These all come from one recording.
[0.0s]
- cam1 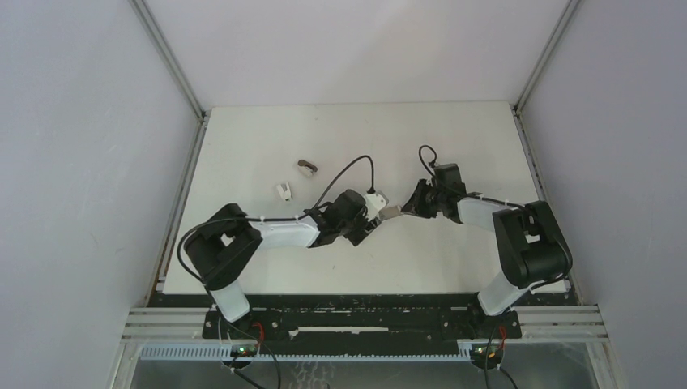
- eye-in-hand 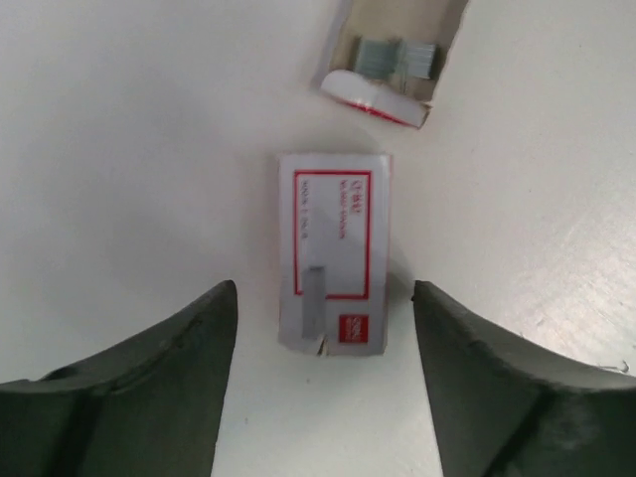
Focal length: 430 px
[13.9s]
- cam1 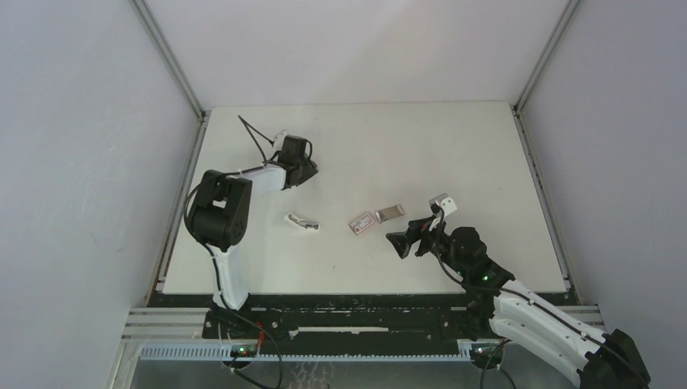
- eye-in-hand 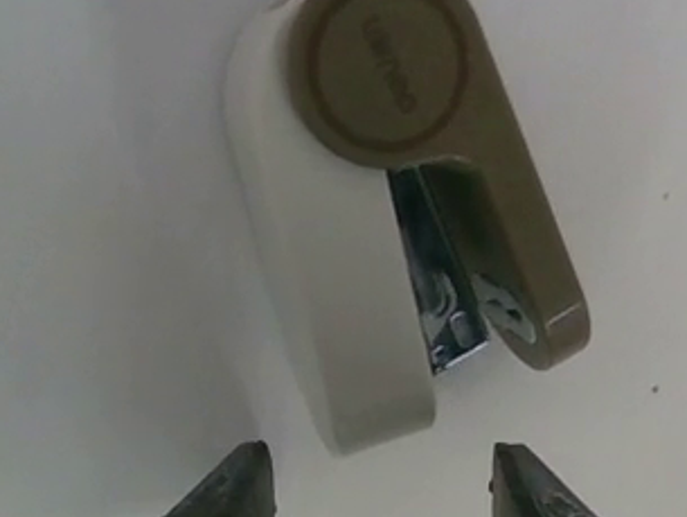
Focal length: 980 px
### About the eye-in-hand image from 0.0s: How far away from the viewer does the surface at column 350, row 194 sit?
5.4 inches.

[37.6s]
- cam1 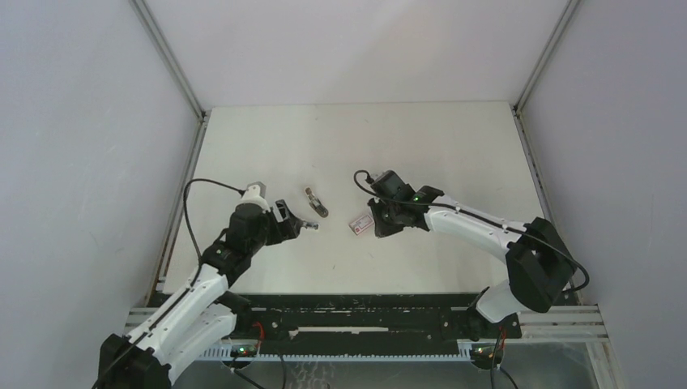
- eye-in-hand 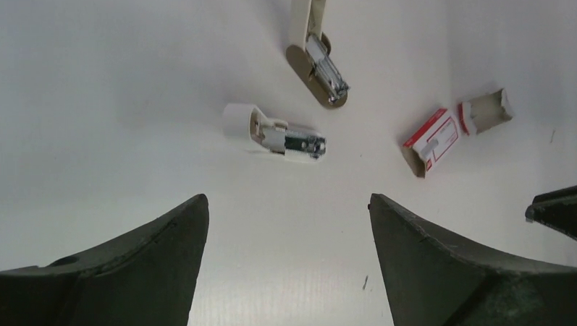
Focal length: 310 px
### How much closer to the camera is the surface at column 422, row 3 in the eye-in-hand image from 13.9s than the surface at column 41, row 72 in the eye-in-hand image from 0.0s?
2.0 inches.

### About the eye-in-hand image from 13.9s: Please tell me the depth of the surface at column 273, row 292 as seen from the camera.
5.7 inches.

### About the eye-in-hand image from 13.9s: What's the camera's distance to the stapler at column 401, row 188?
5.4 inches.

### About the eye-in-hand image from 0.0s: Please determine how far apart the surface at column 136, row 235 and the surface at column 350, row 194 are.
3.6 inches.

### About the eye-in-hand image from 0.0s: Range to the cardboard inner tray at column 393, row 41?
5.7 inches.

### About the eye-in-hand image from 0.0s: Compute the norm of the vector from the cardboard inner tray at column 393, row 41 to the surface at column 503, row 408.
4.7 inches.

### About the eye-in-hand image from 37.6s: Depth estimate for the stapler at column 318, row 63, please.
9.6 inches.

